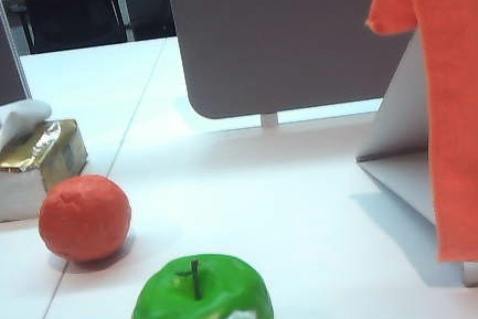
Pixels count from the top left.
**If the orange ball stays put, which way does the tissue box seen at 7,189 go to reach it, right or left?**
right

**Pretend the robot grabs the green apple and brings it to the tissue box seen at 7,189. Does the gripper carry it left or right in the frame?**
left

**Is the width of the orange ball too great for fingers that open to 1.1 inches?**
yes

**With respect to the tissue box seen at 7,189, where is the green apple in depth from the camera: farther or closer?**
closer

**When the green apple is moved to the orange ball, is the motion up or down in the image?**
up

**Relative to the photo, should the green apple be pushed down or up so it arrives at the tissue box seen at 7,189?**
up

